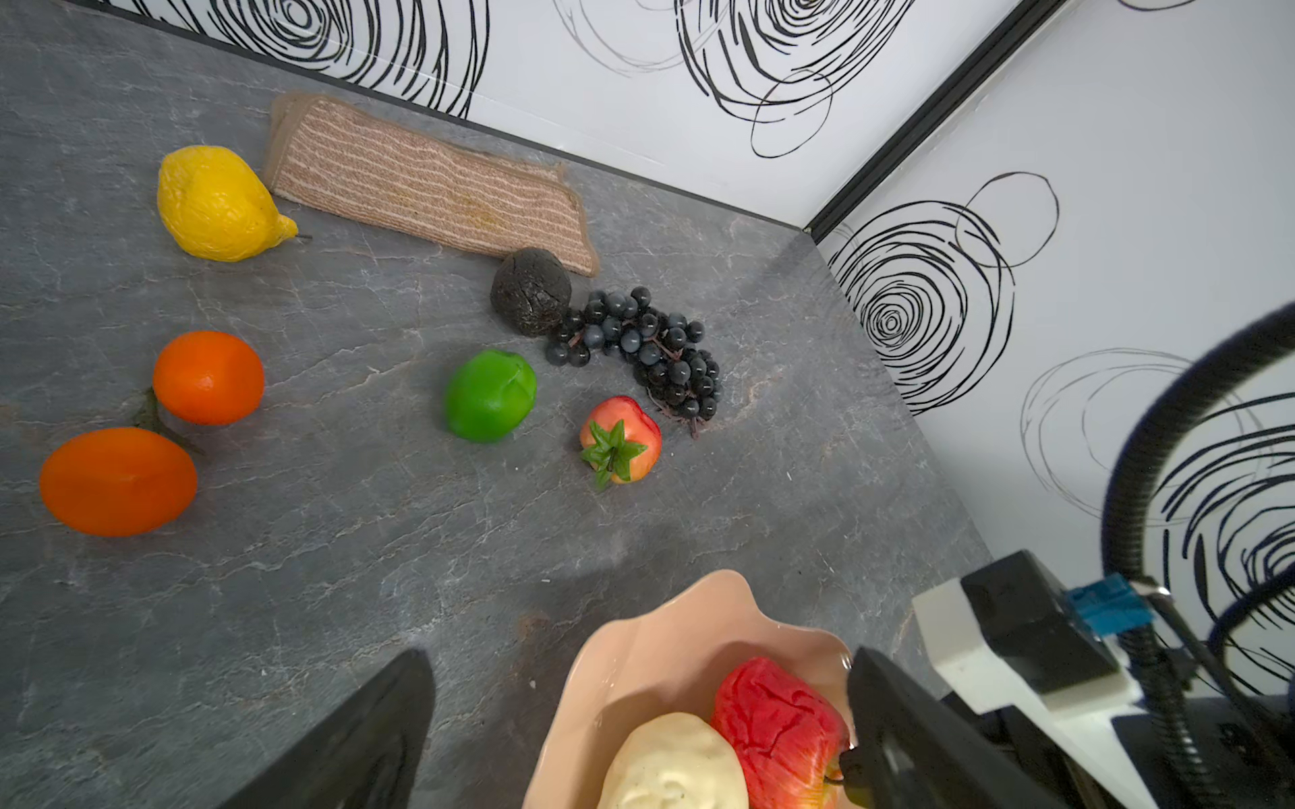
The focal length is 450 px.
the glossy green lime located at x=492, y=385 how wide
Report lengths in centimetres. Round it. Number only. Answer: 6
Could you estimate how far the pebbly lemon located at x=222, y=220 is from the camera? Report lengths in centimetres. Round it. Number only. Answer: 24
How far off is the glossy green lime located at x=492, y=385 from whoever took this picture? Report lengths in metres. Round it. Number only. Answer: 0.27
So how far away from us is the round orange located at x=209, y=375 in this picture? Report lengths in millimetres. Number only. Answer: 210
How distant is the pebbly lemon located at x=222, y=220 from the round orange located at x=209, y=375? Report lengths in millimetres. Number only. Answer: 89
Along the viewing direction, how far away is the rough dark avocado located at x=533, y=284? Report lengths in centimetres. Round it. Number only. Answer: 32
